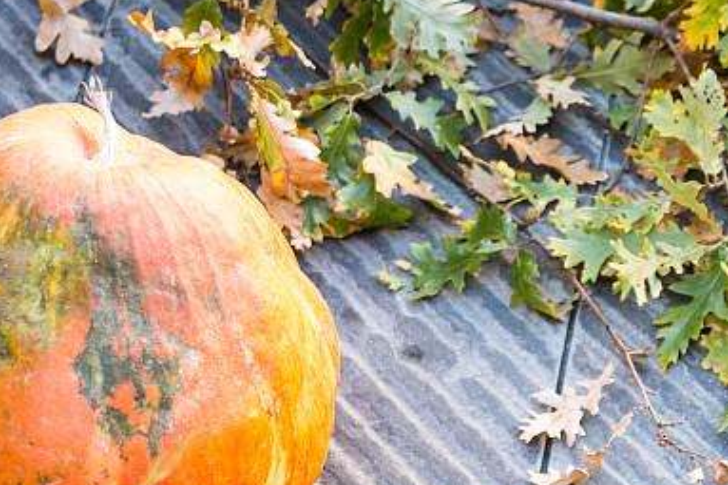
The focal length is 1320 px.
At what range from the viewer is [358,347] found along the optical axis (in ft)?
8.24

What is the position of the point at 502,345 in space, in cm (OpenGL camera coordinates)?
(26, -19, -253)

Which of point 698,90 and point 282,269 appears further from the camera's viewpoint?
point 698,90

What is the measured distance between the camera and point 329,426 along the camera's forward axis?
2137 millimetres

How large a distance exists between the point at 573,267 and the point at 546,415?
36 centimetres

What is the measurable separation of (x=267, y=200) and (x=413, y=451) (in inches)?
22.7

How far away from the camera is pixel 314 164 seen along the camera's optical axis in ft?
8.23

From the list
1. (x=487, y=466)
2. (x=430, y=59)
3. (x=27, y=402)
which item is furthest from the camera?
(x=430, y=59)

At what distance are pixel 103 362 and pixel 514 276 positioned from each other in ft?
3.14

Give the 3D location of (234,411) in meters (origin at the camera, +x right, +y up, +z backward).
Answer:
(-0.18, -0.24, -1.91)

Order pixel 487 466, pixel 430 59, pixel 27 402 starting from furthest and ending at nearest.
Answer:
pixel 430 59
pixel 487 466
pixel 27 402

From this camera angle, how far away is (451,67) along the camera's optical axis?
281cm

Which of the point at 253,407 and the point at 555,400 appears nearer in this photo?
the point at 253,407

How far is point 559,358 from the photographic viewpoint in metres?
2.51

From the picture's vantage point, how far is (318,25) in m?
3.01

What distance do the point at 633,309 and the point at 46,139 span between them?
1.20 metres

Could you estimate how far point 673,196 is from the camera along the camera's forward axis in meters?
2.55

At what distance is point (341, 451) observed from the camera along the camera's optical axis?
7.71 ft

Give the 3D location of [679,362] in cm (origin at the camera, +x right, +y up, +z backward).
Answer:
(60, -22, -252)

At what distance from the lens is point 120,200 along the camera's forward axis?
192 centimetres

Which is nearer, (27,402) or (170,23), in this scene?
(27,402)

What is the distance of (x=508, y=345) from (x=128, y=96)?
990 millimetres

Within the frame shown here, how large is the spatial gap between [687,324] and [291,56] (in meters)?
1.07
